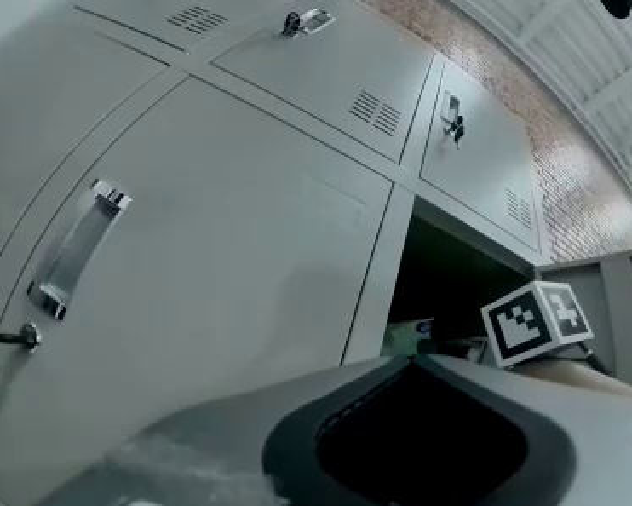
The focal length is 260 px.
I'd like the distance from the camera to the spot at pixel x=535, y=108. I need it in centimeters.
~155.2 cm
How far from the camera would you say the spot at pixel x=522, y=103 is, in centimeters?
~146.8 cm
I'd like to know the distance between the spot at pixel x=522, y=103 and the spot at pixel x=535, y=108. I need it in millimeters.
~298 mm
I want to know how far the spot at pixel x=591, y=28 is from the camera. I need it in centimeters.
~129.4 cm
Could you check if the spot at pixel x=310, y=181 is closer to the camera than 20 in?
yep
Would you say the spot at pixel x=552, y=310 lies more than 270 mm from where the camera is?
nope
